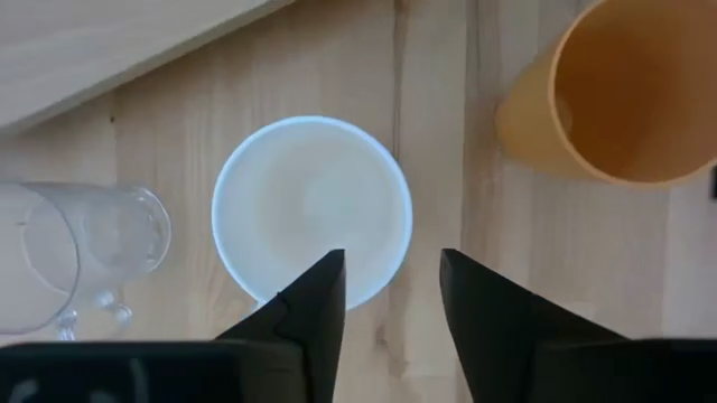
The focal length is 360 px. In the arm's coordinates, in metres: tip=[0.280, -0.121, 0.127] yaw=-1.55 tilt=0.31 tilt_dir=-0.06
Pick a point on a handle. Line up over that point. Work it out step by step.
Handle: pixel (123, 311)
Going straight down, the gripper lands at: (372, 224)
Offset right in the image ≈ -0.173 m
Offset up in the image ≈ -0.060 m
Image right, in the arm's axes = (cos(yaw), sin(yaw)) = (cos(-1.55), sin(-1.55)) = (0.021, -1.000)
Image up, in the arm's axes = (-sin(yaw), cos(yaw)) = (1.000, 0.021)
Move = offset right × image right + offset up × image up = -0.173 × (0.021, -1.000) + (-0.060) × (1.000, 0.021) = (-0.064, 0.172) m
Goal = tip + move = (0.280, -0.121) + (-0.064, 0.172) = (0.216, 0.051) m
Distance to move = √((-0.064)² + 0.172²) = 0.184 m
Already lined up (within 0.02 m)? 0.184 ≥ 0.02, so no
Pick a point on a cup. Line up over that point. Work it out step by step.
Cup: pixel (606, 119)
Going straight down, the gripper lands at: (372, 224)
Offset right in the image ≈ 0.132 m
Offset up in the image ≈ 0.063 m
Image right, in the arm's axes = (cos(yaw), sin(yaw)) = (cos(-1.55), sin(-1.55)) = (0.021, -1.000)
Image up, in the arm's axes = (-sin(yaw), cos(yaw)) = (1.000, 0.021)
Move = offset right × image right + offset up × image up = 0.132 × (0.021, -1.000) + 0.063 × (1.000, 0.021) = (0.066, -0.131) m
Goal = tip + move = (0.280, -0.121) + (0.066, -0.131) = (0.346, -0.252) m
Distance to move = √(0.066² + (-0.131)²) = 0.147 m
Already lined up (within 0.02 m)? 0.147 ≥ 0.02, so no
